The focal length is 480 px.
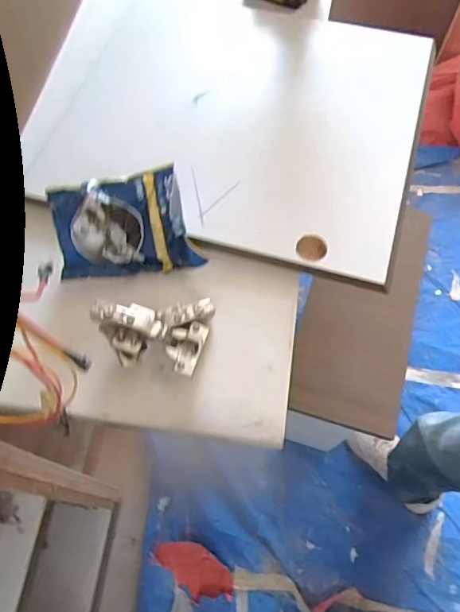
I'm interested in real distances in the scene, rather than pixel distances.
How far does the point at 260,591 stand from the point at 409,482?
43.1 centimetres

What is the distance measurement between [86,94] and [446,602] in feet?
4.208

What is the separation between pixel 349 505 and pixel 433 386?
0.384 m

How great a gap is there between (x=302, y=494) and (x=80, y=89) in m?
1.009

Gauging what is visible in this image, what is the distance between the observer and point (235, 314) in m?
0.537

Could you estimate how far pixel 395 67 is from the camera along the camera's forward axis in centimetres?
75.2

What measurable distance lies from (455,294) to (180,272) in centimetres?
110.6

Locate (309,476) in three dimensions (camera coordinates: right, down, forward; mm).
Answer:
(197, 424, 1191)

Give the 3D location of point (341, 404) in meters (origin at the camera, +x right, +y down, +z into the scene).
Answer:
(0.193, 0.170, 0.832)

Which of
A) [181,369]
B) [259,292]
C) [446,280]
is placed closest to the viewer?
[181,369]

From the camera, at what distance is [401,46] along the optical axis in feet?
2.380

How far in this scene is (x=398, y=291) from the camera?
2.803 ft

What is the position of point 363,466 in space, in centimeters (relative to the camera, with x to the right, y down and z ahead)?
(32.8, 39.5, 118.1)

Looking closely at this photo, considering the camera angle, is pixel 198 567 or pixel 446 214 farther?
pixel 446 214

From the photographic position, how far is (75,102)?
840 mm

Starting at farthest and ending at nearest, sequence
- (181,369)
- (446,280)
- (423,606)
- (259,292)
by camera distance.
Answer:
(446,280) → (423,606) → (259,292) → (181,369)

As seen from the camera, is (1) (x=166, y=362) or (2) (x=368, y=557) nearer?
(1) (x=166, y=362)

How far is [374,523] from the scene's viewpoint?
1140mm

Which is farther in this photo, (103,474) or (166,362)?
(103,474)

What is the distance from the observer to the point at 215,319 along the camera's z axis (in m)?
0.530

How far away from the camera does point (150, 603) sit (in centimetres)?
104.8

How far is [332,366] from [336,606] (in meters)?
0.603

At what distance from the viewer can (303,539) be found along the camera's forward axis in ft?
3.728
